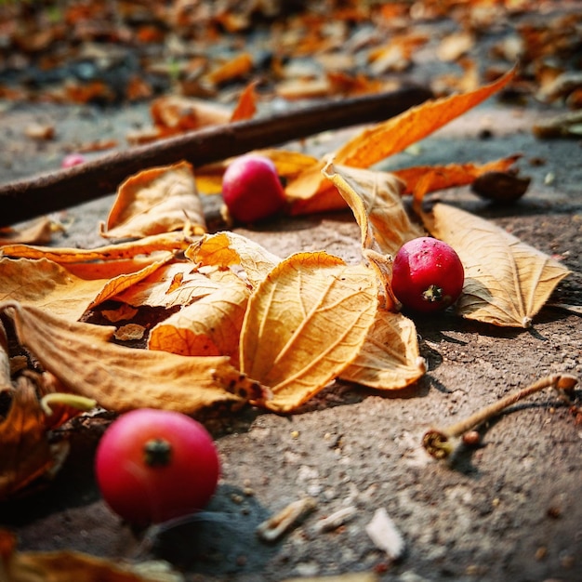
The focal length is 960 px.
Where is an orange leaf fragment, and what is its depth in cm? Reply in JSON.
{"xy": [307, 324], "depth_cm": 13.6}
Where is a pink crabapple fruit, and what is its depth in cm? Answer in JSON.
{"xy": [156, 466], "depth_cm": 10.9}
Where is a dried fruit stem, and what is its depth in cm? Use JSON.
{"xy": [480, 416], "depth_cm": 12.5}
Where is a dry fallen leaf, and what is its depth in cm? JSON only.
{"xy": [384, 143], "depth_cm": 19.8}
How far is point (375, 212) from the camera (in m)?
0.166
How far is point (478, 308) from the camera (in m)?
0.149
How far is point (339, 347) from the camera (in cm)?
13.4
